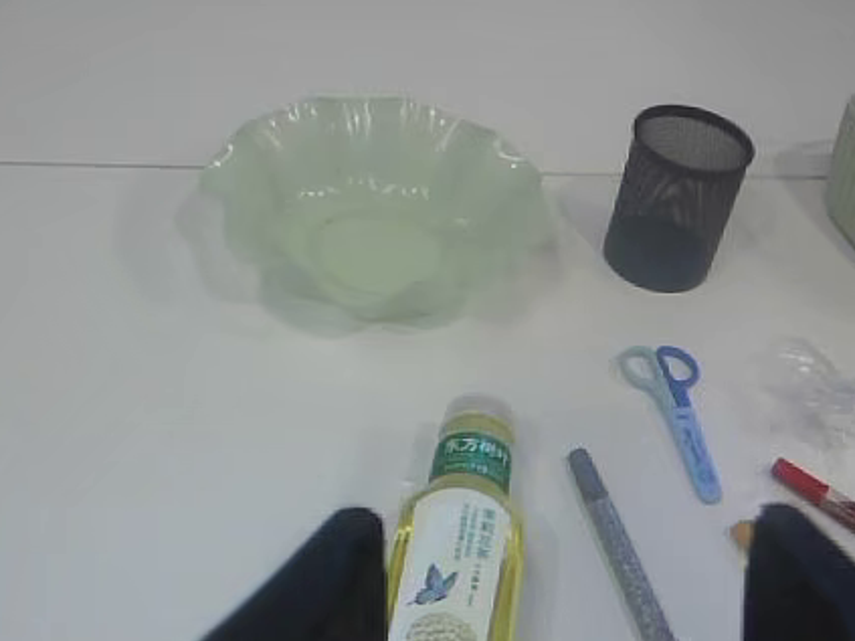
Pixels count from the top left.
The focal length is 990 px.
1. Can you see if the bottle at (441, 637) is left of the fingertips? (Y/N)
Y
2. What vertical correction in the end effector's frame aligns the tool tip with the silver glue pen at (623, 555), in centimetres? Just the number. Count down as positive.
22.9
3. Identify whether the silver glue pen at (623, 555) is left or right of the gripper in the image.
right
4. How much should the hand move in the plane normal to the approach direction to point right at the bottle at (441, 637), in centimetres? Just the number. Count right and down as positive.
[-4.8, 19.6]
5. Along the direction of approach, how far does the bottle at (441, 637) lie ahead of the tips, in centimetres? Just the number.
22.9
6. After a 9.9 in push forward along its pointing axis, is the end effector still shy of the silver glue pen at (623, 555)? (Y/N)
Y
